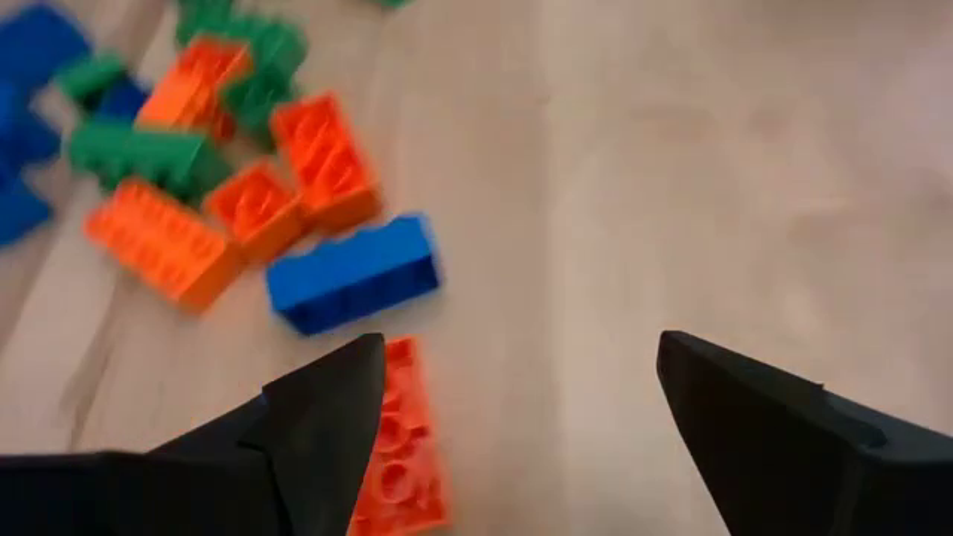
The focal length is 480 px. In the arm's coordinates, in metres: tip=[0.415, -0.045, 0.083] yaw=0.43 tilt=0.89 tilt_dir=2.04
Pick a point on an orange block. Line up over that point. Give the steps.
Orange block: pixel (398, 445)
Where the gripper would land: (518, 435)
Offset right in the image ≈ -0.042 m
Offset up in the image ≈ -0.007 m
Image right, in the arm's axes = (cos(yaw), sin(yaw)) = (cos(0.43), sin(0.43)) = (0.909, 0.417)
Image up, in the arm's axes = (-sin(yaw), cos(yaw)) = (-0.417, 0.909)
Move = offset right × image right + offset up × image up = -0.042 × (0.909, 0.417) + (-0.007) × (-0.417, 0.909) = (-0.035, -0.024) m
New position = tip + move = (0.415, -0.045) + (-0.035, -0.024) = (0.380, -0.069) m
Distance to move = √((-0.035)² + (-0.024)²) = 0.042 m
Lined up before moving (within 0.02 m)? 0.042 ≥ 0.02, so no
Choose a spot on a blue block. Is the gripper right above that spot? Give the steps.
Blue block: pixel (355, 274)
Where the gripper would land: (518, 435)
Offset right in the image ≈ -0.061 m
Offset up in the image ≈ 0.053 m
Image right, in the arm's axes = (cos(yaw), sin(yaw)) = (cos(0.43), sin(0.43)) = (0.909, 0.417)
Image up, in the arm's axes = (-sin(yaw), cos(yaw)) = (-0.417, 0.909)
Move = offset right × image right + offset up × image up = -0.061 × (0.909, 0.417) + 0.053 × (-0.417, 0.909) = (-0.078, 0.023) m
New position = tip + move = (0.415, -0.045) + (-0.078, 0.023) = (0.337, -0.022) m
Distance to move = √((-0.078)² + 0.023²) = 0.081 m
Lined up (within 0.02 m)? 0.081 ≥ 0.02, so no
